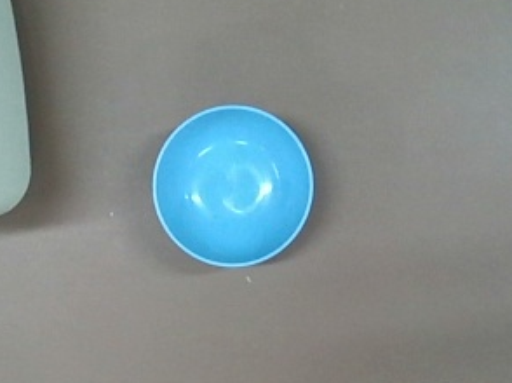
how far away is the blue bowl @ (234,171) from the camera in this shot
59.7cm
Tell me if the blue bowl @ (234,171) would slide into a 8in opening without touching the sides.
yes
